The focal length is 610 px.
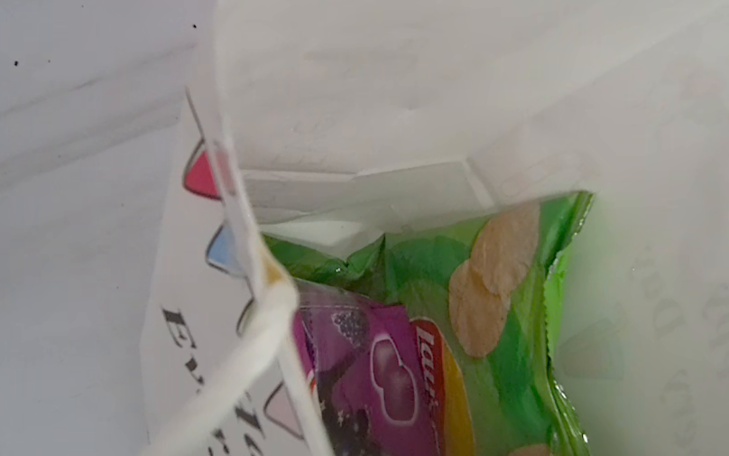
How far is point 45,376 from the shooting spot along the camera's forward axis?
315 millimetres

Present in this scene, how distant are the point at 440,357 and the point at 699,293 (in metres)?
0.097

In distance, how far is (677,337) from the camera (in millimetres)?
212

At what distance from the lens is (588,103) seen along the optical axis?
200mm

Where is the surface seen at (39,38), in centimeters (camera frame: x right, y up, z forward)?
(-20.4, 11.1, 38.8)

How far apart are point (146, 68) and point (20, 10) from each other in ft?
0.277

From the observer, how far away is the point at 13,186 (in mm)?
349

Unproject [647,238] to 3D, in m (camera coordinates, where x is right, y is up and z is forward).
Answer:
(0.101, -0.004, 0.213)

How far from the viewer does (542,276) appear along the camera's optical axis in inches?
8.38

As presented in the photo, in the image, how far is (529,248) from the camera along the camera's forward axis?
21.8 centimetres

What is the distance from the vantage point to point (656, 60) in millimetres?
182

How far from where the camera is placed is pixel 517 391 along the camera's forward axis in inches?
8.60

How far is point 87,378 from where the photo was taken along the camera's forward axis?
0.320 meters

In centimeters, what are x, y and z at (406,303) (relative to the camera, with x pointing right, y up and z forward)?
(1.8, -3.0, 26.0)
